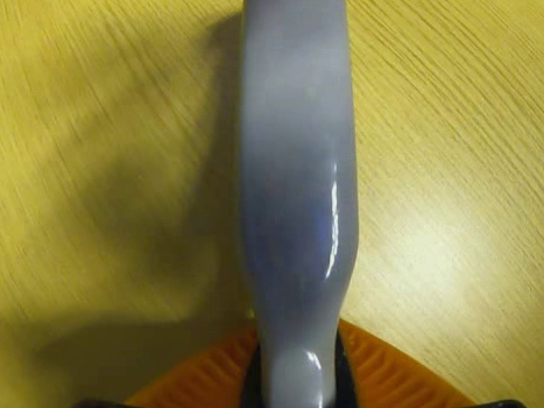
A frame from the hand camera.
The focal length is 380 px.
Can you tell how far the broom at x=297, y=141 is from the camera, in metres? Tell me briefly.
The distance between the lens and the broom at x=297, y=141 is 0.082 m.
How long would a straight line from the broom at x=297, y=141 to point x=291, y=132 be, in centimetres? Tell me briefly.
A straight line from the broom at x=297, y=141 to point x=291, y=132 would be 0.3 cm long.
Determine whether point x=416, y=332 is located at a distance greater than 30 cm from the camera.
Nope.
